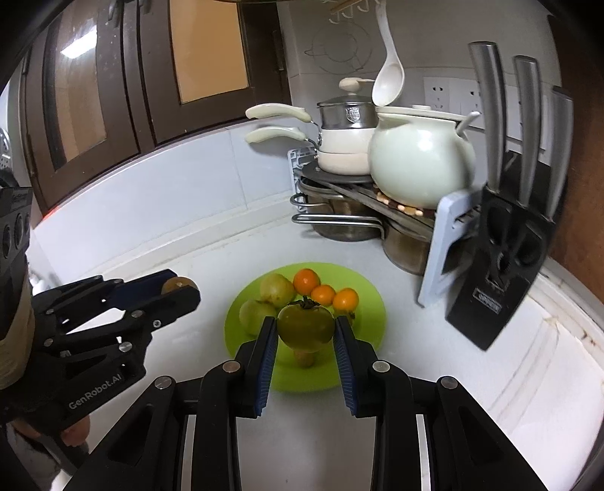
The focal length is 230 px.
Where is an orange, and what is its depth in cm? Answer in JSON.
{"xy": [307, 280], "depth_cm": 33.3}
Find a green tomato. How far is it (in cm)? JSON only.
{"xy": [305, 324], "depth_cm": 10.9}
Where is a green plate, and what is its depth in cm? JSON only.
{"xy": [321, 375], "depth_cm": 23.5}
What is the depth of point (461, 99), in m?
0.265
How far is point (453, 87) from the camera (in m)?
0.263
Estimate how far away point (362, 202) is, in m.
0.330
